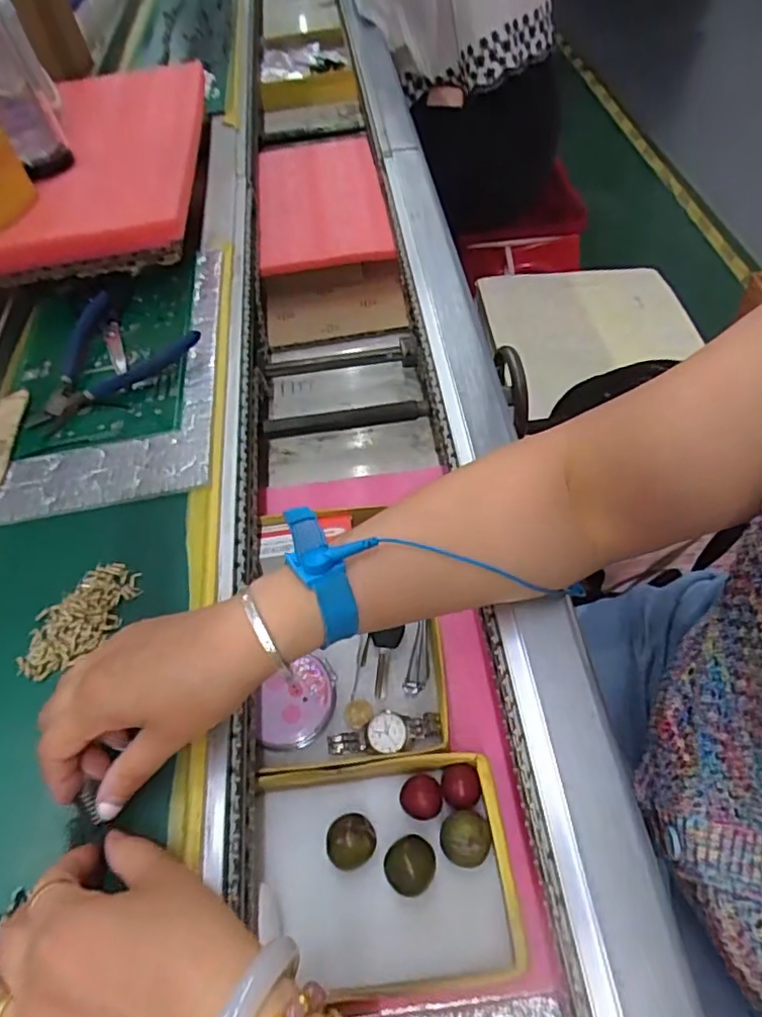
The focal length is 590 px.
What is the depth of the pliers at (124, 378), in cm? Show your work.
Edges: (111, 294), (44, 435)
Actual size across the line of sight ~ 13.4 cm
Apparent size = sqrt((111 - 44)**2 + (435 - 294)**2) = 156 px
Distance = focal length * actual size / apparent size = 590 * 13.4 / 156 = 50.7 cm
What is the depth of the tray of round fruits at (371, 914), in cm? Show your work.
Edges: (259, 892), (517, 892)
Actual size across the line of sight ~ 16.0 cm
Apparent size = 517 - 259 = 258 px
Distance = focal length * actual size / apparent size = 590 * 16.0 / 258 = 36.6 cm
